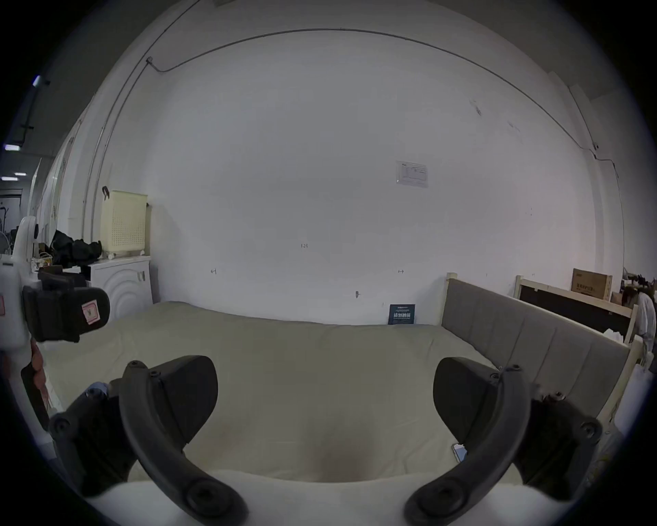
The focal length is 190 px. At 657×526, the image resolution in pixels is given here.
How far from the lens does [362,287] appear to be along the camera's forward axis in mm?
1194

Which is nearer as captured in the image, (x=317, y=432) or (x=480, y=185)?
(x=317, y=432)

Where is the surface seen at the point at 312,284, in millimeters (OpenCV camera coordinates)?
(-100, 127, 1194)

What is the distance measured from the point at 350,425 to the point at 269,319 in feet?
2.882

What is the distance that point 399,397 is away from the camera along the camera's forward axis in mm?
515

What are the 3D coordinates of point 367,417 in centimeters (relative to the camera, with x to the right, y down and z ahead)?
(11.1, 44.3, 44.1)

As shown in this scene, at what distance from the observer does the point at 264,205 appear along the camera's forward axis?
115.2 centimetres

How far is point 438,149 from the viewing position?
3.573ft

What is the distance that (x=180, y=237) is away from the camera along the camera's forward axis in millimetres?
1187

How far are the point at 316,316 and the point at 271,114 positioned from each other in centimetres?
143.4

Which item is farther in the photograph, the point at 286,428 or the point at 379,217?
the point at 379,217

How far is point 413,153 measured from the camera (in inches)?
43.30

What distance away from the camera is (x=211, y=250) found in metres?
1.188

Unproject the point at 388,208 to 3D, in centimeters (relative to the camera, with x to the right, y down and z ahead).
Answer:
(37.0, -34.5, 114.4)

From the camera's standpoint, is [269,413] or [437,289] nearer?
[269,413]

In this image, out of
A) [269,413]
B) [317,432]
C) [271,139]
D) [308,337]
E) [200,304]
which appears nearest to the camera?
[317,432]

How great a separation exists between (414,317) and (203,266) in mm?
1511

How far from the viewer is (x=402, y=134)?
1086 millimetres

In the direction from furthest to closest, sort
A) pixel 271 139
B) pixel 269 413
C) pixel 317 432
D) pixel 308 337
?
pixel 271 139 → pixel 308 337 → pixel 269 413 → pixel 317 432

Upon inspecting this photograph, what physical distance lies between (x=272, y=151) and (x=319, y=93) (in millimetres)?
576

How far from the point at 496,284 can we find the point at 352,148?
1.492m

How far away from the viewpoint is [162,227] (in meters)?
1.184

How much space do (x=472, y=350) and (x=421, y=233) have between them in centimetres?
76.0
